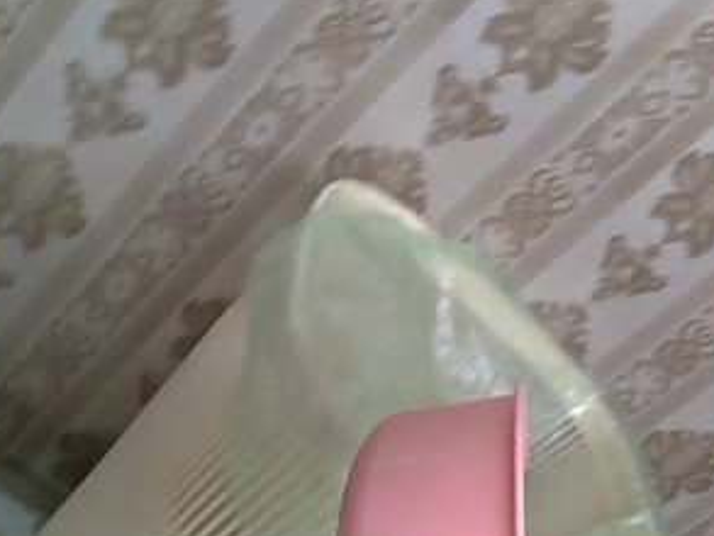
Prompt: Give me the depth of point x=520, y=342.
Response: 56.8 centimetres

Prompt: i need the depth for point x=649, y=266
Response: 56.2 centimetres

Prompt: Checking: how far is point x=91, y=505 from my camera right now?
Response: 48.4 centimetres

